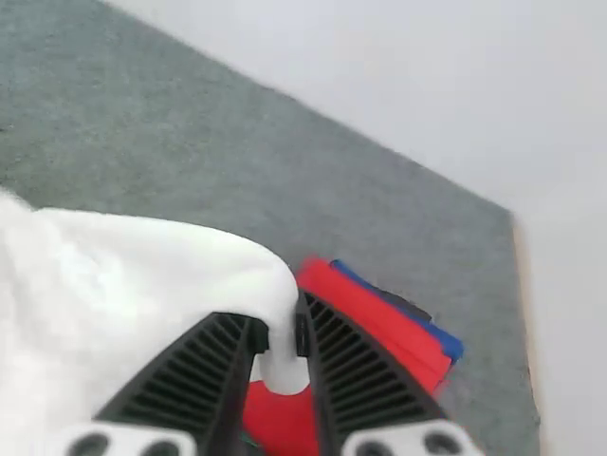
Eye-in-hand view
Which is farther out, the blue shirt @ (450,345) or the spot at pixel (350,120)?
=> spot at pixel (350,120)
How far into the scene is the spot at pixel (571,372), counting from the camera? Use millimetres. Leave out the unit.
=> 524
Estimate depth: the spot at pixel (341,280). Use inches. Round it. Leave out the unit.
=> 16
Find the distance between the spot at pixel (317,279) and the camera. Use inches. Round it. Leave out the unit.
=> 15
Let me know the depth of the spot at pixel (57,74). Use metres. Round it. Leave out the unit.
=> 0.41
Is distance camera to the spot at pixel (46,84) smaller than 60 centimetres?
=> Yes.
